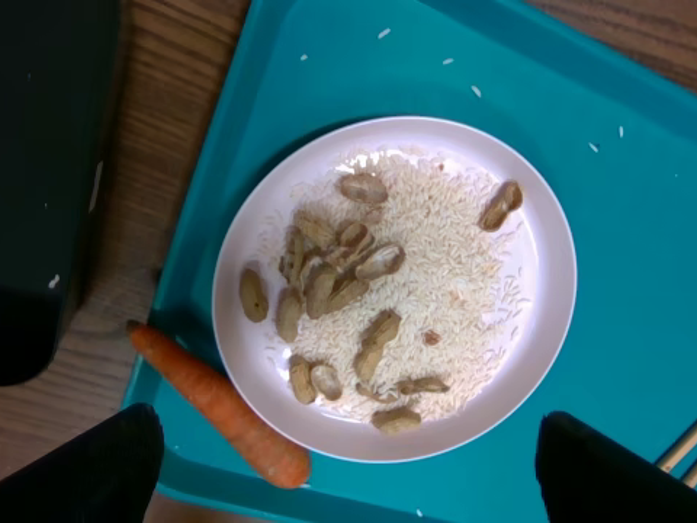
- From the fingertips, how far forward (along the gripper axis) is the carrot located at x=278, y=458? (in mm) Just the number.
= 105
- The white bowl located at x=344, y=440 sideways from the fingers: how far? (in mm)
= left 3
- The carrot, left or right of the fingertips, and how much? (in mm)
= left 38
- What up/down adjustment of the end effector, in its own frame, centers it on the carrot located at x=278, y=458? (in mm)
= down 128
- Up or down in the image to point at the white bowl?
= down
